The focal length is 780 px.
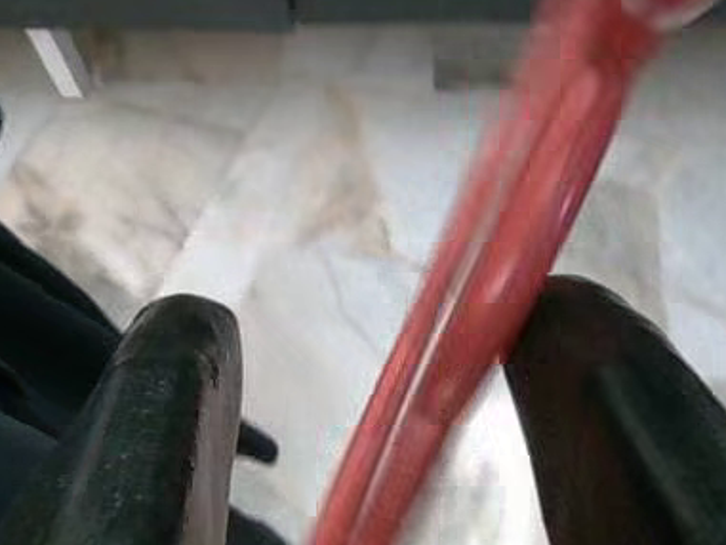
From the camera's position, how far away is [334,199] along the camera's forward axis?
988 mm

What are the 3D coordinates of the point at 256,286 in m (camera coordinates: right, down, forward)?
(-0.131, 0.019, 0.937)

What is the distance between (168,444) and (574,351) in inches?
1.62

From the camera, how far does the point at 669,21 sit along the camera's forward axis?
0.083m

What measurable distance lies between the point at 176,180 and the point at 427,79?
0.368 m

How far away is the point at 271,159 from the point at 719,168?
0.561 meters

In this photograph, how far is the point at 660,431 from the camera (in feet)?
0.220

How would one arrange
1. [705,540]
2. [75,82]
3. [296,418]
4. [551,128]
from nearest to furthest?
1. [705,540]
2. [551,128]
3. [296,418]
4. [75,82]

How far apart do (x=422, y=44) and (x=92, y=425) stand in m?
1.089

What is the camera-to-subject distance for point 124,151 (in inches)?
40.78

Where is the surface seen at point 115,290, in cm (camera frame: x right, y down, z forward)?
(-30.5, 2.3, 94.0)

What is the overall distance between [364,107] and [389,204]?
158 millimetres

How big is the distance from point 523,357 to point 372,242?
0.866 m

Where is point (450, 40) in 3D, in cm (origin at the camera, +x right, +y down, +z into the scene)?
(12.1, -32.4, 109.9)

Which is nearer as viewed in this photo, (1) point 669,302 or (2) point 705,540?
(2) point 705,540

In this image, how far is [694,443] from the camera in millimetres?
66

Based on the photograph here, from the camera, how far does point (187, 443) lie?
65 mm

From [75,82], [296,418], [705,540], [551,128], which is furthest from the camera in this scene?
[75,82]

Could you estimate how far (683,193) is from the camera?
3.156 ft

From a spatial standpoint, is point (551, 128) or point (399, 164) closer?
point (551, 128)

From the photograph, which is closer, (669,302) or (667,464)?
(667,464)

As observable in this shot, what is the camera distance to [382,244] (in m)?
0.956

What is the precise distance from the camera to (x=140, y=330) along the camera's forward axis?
0.082 meters
